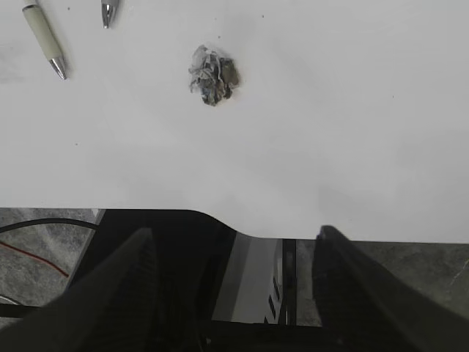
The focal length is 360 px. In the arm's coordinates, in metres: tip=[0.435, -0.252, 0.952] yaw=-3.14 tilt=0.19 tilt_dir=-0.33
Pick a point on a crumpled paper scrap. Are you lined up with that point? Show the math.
Crumpled paper scrap: pixel (212, 75)
Where the gripper would land: (267, 120)
Offset right in the picture ~ -0.037 m
Offset up in the picture ~ 0.035 m
Picture right, in the arm's axes = (cos(yaw), sin(yaw)) = (cos(-3.14), sin(-3.14)) = (-1.000, -0.002)
Picture up, in the arm's axes = (-sin(yaw), cos(yaw)) = (0.002, -1.000)
Move = offset right * picture right + offset up * picture up = -0.037 * (-1.000, -0.002) + 0.035 * (0.002, -1.000) = (0.037, -0.035) m
New position = tip + move = (0.435, -0.252) + (0.037, -0.035) = (0.472, -0.287) m
Length of the move = sqrt(0.037**2 + (-0.035)**2) = 0.051 m
Lined up (within 0.02 m)? 0.051 >= 0.02, so no
